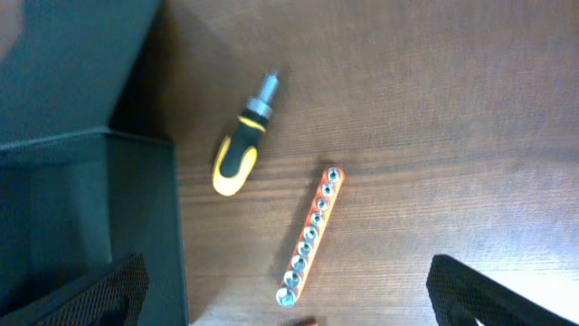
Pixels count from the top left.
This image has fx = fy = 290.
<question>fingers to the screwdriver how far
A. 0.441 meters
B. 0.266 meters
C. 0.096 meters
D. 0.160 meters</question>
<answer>D. 0.160 meters</answer>
